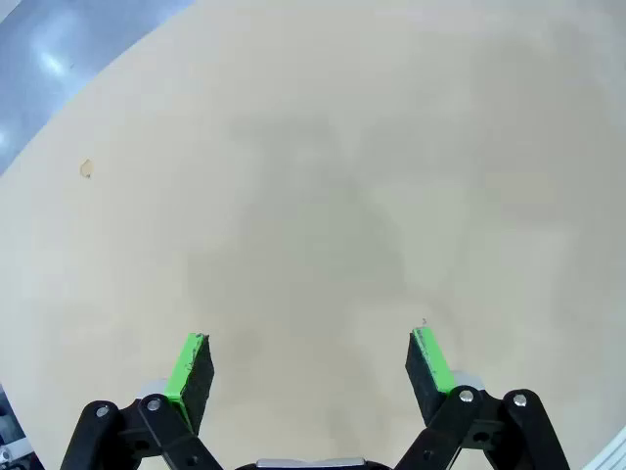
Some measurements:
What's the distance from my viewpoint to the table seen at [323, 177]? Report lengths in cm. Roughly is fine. 26 cm
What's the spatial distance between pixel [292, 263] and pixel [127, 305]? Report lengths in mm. 147 mm
